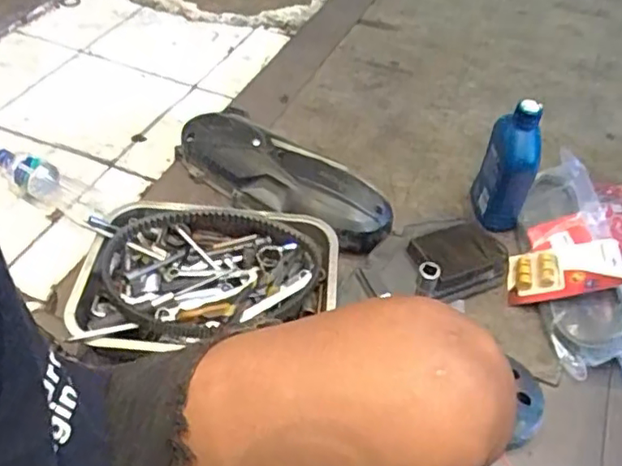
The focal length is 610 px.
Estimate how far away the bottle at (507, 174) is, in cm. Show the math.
Endpoints: (533, 99), (486, 229)
Actual size ≈ 22.1 cm
Size in the image = √((533 − 486)² + (229 − 99)²) = 138 px
Distance = focal length × actual size / size in the image = 610 × 22.1 / 138 = 97.7 cm
